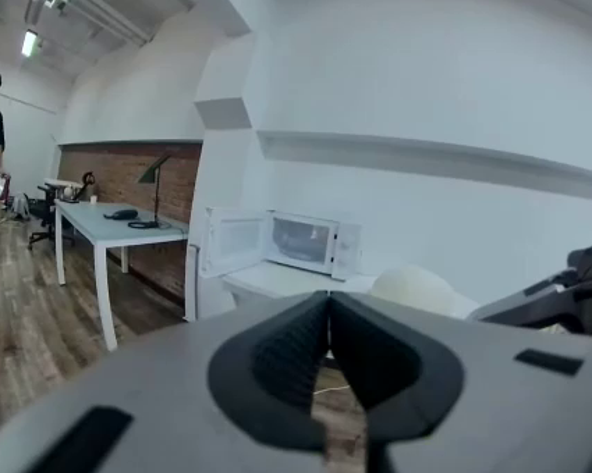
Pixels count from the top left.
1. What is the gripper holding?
The gripper isn't holding anything.
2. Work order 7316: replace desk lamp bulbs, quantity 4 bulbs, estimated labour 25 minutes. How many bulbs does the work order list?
The work order lists 4 bulbs.
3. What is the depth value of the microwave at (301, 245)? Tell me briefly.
Somewhere near 101cm.
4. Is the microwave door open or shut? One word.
Open
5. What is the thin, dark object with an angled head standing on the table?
It is a desk lamp.
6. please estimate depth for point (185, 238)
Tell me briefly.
That's 150cm.
